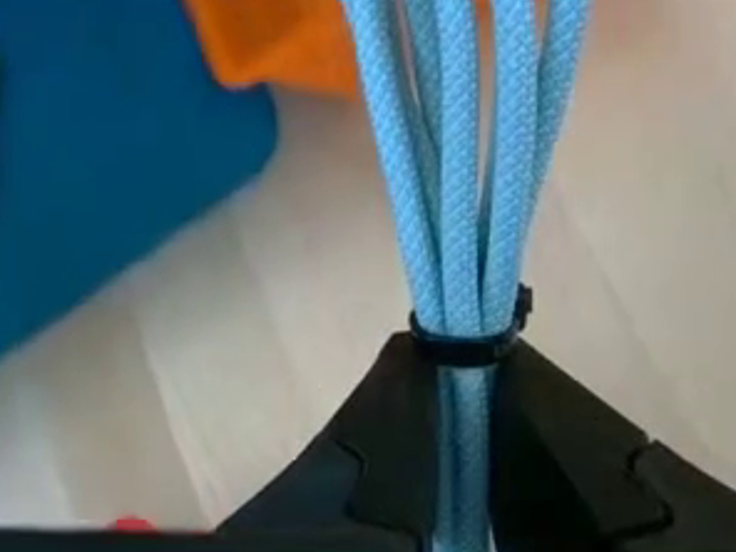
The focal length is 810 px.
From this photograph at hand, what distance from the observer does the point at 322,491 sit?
0.066m

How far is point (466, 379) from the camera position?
0.092 m

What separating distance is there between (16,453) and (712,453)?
0.732 ft

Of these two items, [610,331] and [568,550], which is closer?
[568,550]

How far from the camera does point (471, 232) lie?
8.9cm

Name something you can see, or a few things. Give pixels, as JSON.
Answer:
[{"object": "coiled light-blue braided cable", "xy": [443, 8]}]

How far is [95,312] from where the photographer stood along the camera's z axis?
0.277 metres

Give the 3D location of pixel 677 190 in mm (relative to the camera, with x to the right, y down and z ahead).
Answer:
(79, -22, 206)

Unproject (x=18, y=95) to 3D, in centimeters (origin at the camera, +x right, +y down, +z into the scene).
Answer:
(-13.6, -7.0, 30.8)

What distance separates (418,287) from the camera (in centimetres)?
9.4

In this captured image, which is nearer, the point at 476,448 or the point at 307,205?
the point at 476,448

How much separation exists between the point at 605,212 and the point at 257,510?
0.169 m

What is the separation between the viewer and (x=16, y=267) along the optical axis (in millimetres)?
236

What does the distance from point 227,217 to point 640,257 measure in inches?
5.05

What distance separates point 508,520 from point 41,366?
0.777 ft

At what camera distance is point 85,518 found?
265 millimetres

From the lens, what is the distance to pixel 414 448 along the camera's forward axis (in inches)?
2.89

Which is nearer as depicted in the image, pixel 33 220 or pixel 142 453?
pixel 33 220
